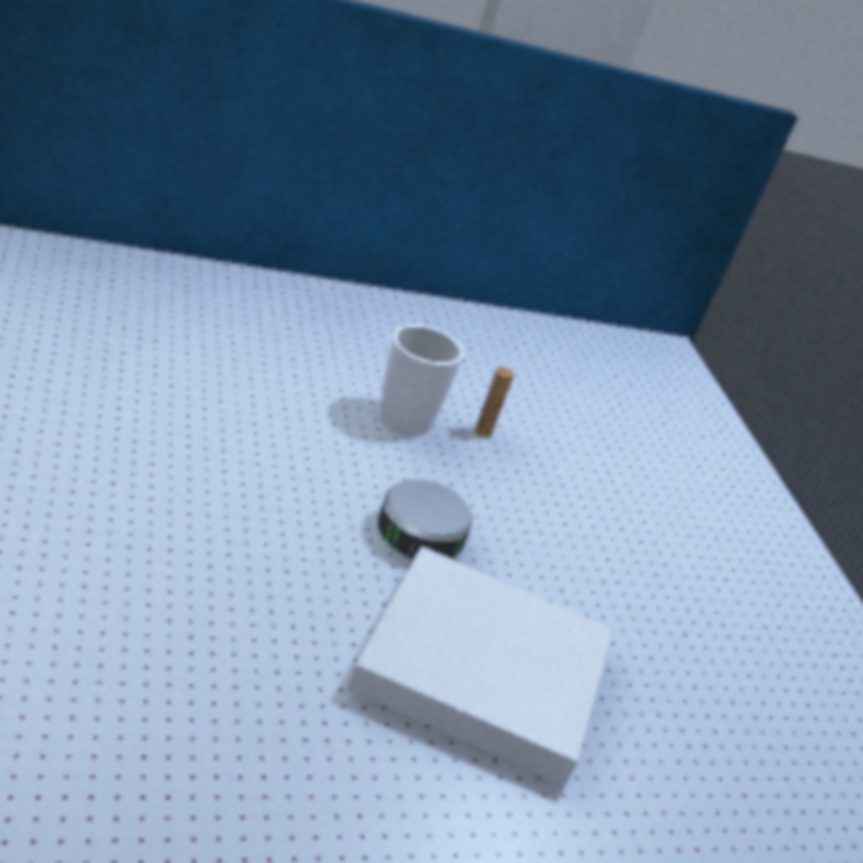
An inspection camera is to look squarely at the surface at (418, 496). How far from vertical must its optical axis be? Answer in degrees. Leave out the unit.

0

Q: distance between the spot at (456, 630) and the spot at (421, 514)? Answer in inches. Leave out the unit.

5.4

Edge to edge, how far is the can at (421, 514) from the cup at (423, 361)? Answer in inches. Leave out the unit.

4.3

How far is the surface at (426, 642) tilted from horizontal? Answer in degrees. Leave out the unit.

0

